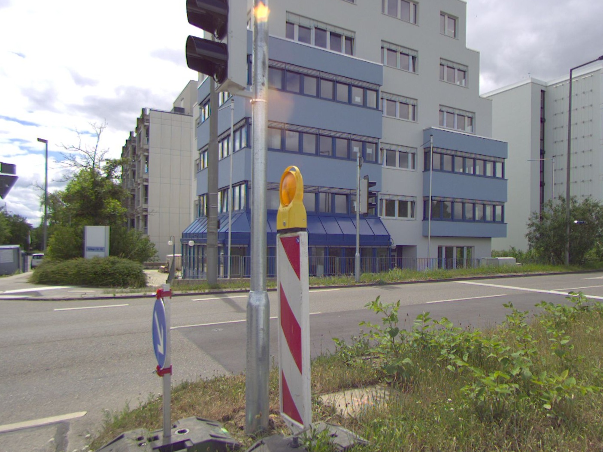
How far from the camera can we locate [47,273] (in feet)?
53.5

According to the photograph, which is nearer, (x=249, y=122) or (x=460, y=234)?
(x=249, y=122)

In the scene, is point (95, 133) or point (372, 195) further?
point (372, 195)

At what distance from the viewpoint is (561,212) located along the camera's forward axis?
68.7 feet

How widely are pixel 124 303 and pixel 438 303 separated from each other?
695 centimetres

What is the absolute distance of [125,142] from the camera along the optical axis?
6915 cm

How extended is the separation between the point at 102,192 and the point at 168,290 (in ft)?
30.6

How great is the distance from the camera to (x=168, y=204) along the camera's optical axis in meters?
52.9

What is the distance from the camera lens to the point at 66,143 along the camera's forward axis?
61.5 feet

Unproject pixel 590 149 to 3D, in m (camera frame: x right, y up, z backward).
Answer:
(30.04, 7.59, -43.45)

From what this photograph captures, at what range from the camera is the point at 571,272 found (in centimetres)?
1789

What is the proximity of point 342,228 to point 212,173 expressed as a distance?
15.1m

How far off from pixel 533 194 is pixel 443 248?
65.5 ft

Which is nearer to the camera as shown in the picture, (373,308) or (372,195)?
(373,308)

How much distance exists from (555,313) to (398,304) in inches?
141

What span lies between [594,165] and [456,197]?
20.4 metres

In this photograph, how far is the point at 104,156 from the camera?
19444 millimetres

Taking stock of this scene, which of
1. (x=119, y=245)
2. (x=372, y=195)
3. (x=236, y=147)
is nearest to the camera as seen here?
(x=119, y=245)

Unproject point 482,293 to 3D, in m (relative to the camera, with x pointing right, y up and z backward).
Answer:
(4.78, -1.71, -11.05)

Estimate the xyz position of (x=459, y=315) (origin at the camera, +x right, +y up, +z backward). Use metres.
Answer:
(2.98, -1.62, -7.89)

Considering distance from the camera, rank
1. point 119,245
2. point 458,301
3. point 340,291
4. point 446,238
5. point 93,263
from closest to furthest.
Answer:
point 458,301, point 340,291, point 93,263, point 119,245, point 446,238

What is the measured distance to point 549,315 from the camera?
18.1ft

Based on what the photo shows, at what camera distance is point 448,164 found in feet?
132
